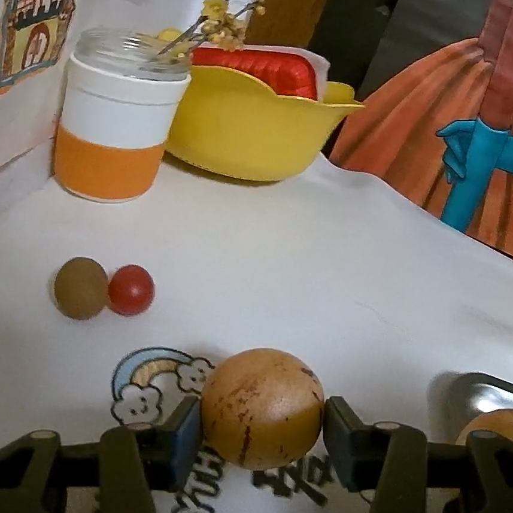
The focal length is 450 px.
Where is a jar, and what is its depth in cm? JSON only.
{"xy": [124, 91], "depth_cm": 23.6}
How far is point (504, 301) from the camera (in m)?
0.399
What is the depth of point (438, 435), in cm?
21.6
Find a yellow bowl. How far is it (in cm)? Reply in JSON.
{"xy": [233, 126], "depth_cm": 31.9}
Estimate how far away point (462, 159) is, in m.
0.721
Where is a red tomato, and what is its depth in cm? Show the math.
Pixel: (130, 286)
Endpoints: (131, 264), (131, 315)
Apparent size = 315 − 264 = 51 px
Physical size ≈ 2.5 cm
Depth = focal length × physical size / apparent size = 450 × 2.5 / 51 = 22.1 cm
